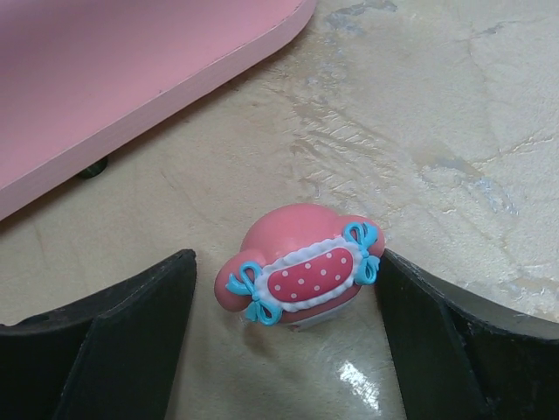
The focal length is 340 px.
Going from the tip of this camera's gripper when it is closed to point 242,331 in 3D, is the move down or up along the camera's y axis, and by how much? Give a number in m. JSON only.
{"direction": "down", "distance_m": 0.030}

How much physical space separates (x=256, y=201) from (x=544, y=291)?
0.436 ft

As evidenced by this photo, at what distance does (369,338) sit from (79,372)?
105 millimetres

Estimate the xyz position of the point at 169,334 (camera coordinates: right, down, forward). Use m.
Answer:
(-0.039, 0.040, 0.115)

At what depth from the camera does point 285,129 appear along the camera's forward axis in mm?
197

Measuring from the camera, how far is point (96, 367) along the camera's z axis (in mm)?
72

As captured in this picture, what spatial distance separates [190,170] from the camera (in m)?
0.187

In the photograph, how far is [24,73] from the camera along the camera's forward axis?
7.79 inches

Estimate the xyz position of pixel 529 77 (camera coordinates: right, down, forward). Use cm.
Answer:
(14.6, -8.2, 20.3)

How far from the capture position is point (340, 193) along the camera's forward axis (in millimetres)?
173

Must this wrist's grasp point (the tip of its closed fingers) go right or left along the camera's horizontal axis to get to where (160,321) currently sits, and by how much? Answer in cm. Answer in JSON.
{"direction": "left", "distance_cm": 3.8}

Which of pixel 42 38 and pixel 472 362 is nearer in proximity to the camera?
pixel 472 362

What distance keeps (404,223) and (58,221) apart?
0.175 m

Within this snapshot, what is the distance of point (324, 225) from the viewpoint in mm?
107

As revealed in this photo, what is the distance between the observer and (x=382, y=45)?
0.746ft

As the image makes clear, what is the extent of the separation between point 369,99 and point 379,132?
1.05 inches

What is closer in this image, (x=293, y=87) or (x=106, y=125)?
(x=106, y=125)

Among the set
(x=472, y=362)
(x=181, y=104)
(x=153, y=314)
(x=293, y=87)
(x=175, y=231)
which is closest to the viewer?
(x=472, y=362)

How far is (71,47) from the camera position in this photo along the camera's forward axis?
20.7cm

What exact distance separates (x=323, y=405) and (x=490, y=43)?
0.238m

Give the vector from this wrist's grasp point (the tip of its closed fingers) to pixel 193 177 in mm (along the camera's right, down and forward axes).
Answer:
(-49, -38, 35)

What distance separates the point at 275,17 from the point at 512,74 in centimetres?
14.7

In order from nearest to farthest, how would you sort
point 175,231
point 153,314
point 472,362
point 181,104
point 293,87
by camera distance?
1. point 472,362
2. point 153,314
3. point 175,231
4. point 181,104
5. point 293,87

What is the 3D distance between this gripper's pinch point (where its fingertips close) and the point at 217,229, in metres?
0.039

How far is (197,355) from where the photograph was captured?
0.139 m

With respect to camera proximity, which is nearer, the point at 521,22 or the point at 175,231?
the point at 175,231

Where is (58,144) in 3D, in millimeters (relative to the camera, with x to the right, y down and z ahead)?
(-111, -34, 165)
